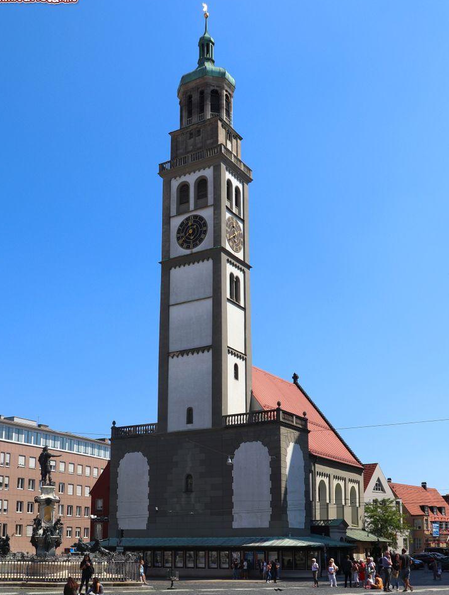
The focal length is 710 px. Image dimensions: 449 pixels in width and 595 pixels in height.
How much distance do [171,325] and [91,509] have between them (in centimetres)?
3024

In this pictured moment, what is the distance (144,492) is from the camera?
5594 centimetres

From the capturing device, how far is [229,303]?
57.5 meters

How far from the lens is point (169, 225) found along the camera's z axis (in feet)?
202

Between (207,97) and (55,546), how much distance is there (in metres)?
41.2

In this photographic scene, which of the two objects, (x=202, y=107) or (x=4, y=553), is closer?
(x=4, y=553)

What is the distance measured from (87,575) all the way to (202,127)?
44147 mm

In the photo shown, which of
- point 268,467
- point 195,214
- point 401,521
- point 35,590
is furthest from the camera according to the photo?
point 401,521

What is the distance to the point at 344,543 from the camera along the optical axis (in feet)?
176

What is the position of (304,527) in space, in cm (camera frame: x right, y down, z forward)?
(583, 1669, 5191)

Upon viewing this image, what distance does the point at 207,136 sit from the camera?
6284 cm

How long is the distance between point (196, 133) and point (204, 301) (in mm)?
16273

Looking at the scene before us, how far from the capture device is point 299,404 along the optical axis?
69.8 m

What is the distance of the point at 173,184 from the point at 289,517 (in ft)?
97.7

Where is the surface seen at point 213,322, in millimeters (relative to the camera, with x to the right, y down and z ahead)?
(-867, 1977, 56095)

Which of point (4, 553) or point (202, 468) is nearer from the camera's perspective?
point (4, 553)

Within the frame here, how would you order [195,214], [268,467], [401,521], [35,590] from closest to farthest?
[35,590] < [268,467] < [195,214] < [401,521]

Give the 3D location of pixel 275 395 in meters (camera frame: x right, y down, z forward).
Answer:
(4.61, 8.76, 64.11)

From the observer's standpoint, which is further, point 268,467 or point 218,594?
point 268,467

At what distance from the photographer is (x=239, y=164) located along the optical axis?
207 ft

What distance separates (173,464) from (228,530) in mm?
6951

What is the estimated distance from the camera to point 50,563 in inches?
1429

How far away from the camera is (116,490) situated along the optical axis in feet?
189
